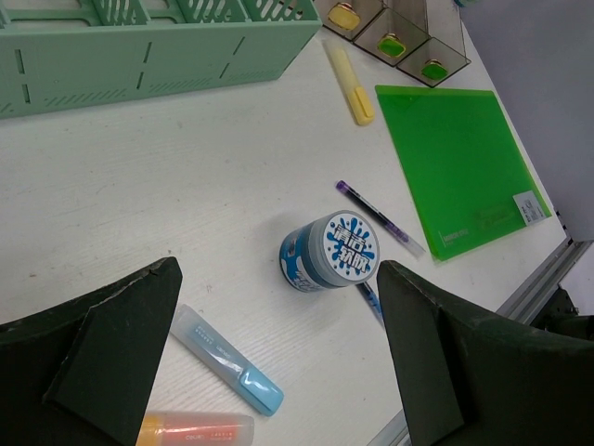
(1) If the orange highlighter at column 163, row 427 were turned to face the blue pen at column 368, row 295, would it be facing to the right or left in the photo?
Solution: right
(2) With left and right reversed by mistake, which of the orange highlighter at column 163, row 427 or the blue pen at column 368, row 295 would be picked as 'the one on the right'?
Solution: the orange highlighter
(3) If the hand sits mid-frame, which side of it, left or right, has more room to spare because of the purple pen at column 403, row 237?
Solution: left
(4) After spinning the image a full circle, would the blue highlighter at column 190, row 329 lie right or left of centre?
Solution: left
(5) Splitting the photo into two halves along a vertical line through the gripper, is the blue highlighter at column 190, row 329 missing from the left or right part?
Solution: right
(6) With y pointing up, when moving the mouse from the purple pen at column 403, row 237 to the orange highlighter at column 163, row 427, is the vertical offset negative or positive?
Solution: negative
